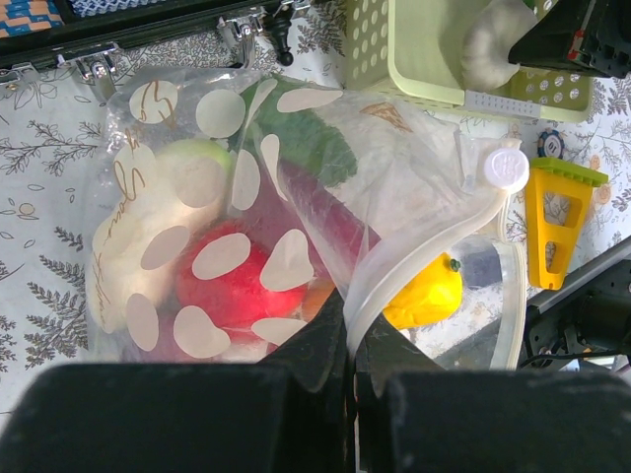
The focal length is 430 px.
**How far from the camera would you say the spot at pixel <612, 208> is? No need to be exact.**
49 cm

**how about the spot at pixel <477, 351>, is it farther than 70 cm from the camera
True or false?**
false

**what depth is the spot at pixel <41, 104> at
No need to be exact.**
28 cm

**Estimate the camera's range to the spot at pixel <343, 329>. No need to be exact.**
10 cm

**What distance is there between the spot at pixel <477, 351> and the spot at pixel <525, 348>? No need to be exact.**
6 cm

